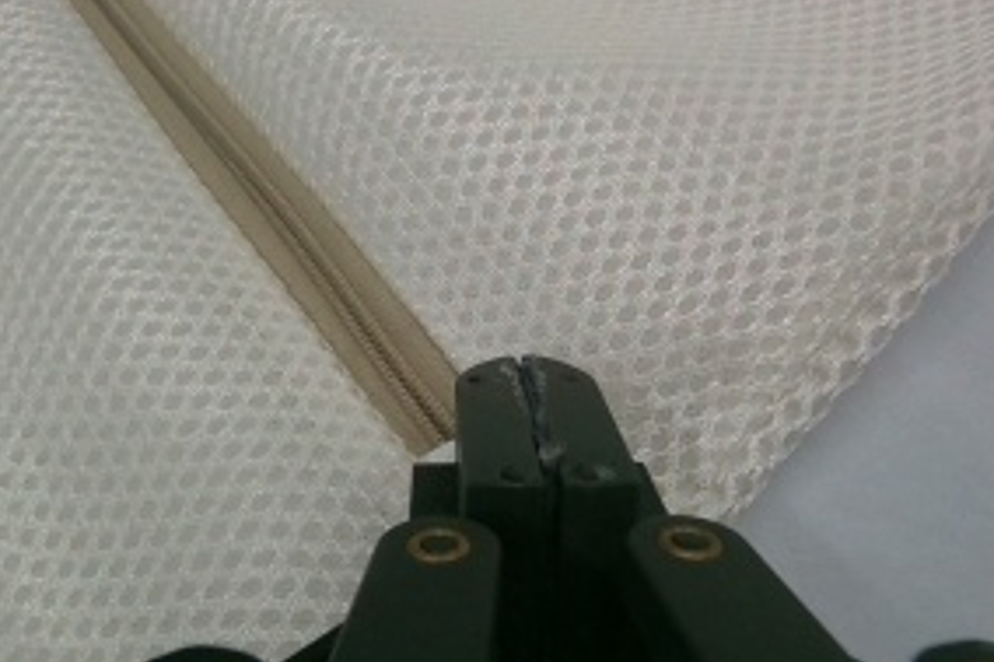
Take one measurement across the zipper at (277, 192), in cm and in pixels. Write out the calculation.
Physical size ≈ 1.3 cm
Edge pixels: (238, 223), (299, 176)
Size in the image = √((299 - 238)² + (223 - 176)²) = 77 px
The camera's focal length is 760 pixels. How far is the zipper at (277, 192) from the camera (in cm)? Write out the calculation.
Depth = focal length × physical size / size in the image = 760 × 1.3 / 77 = 12.8 cm
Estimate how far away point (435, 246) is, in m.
0.109
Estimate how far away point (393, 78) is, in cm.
11.8
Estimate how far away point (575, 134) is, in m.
0.107
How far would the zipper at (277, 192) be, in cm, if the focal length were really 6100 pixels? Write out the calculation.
Depth = focal length × physical size / size in the image = 6100 × 1.3 / 77 = 103.0 cm
